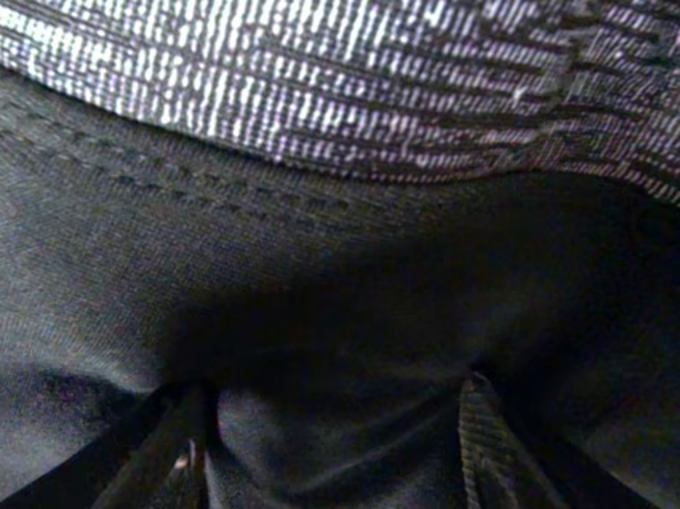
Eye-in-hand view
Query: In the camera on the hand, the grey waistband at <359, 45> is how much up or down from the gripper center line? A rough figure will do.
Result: up by 0.06 m
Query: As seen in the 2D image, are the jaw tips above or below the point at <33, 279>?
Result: below
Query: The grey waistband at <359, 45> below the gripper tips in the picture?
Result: no
